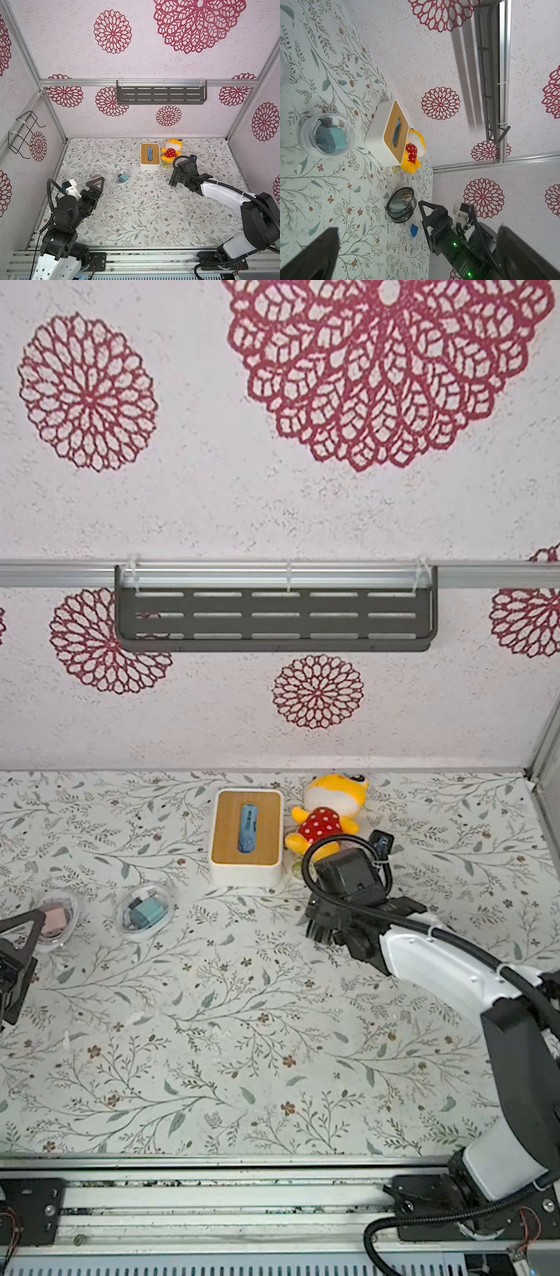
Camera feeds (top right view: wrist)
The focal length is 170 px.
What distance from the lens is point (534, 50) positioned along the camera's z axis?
0.515m

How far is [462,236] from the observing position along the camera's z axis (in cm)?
41.0

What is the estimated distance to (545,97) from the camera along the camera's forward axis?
2.063 ft

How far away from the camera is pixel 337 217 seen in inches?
12.96

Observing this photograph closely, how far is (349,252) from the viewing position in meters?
0.343

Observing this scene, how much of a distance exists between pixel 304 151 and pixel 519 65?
0.643m

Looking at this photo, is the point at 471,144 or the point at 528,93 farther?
the point at 471,144

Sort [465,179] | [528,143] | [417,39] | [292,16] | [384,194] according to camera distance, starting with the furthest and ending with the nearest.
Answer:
[465,179]
[528,143]
[417,39]
[384,194]
[292,16]

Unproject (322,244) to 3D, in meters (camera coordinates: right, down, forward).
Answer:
(-0.046, 0.047, 0.080)

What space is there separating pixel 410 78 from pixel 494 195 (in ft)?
2.270

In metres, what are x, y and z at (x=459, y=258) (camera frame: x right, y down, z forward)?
(0.089, 0.249, 0.373)

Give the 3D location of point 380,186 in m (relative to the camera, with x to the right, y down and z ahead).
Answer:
(-0.111, 0.124, 0.473)

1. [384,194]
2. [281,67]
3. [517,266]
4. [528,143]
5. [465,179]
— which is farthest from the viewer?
[465,179]

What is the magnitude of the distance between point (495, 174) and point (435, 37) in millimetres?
732

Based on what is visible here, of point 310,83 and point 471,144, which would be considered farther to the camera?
point 471,144

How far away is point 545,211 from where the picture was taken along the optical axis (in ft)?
2.448

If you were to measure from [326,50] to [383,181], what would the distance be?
33.3cm

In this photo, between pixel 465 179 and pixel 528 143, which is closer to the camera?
pixel 528 143

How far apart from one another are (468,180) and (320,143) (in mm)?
847

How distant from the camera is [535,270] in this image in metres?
0.065

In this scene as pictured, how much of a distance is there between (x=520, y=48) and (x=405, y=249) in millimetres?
702

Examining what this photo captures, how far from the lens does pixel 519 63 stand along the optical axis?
1.805 ft

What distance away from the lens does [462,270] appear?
1.163ft
